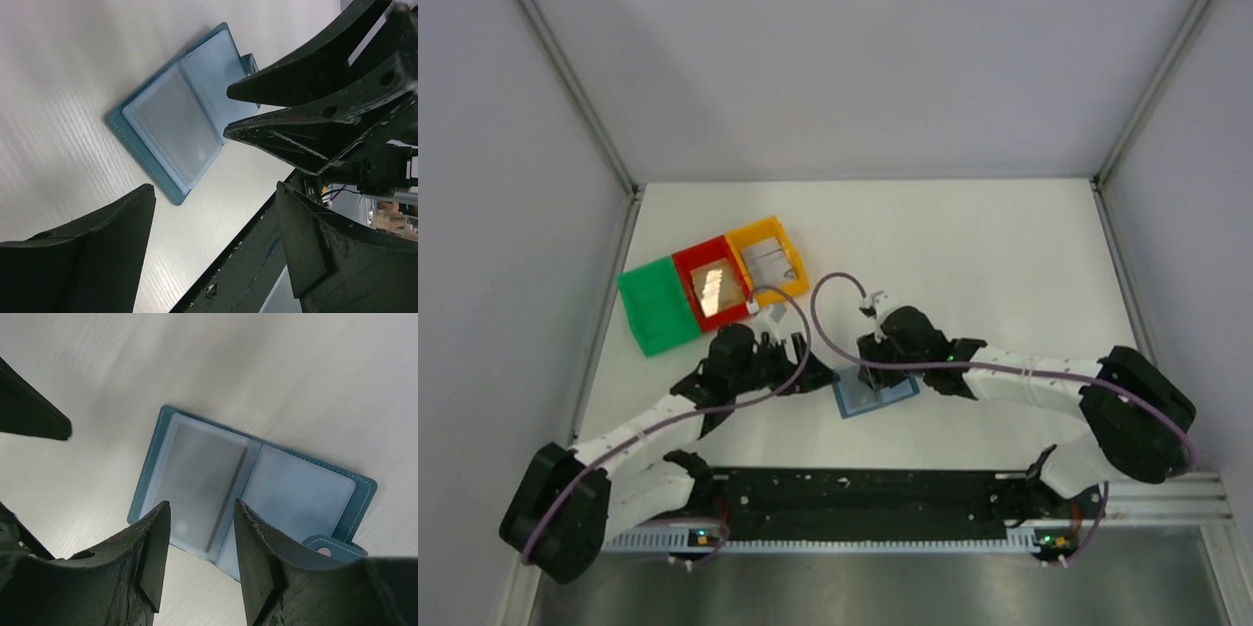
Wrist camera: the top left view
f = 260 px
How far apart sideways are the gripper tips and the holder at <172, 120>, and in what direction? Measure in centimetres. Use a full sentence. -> The arm's lateral step to align the jaws with the holder at <172, 120> is 3.5 cm to the left.
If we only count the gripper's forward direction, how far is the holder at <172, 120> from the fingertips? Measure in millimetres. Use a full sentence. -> The forward distance from the fingertips along the gripper's pointing direction to the holder at <172, 120> is 81 mm.
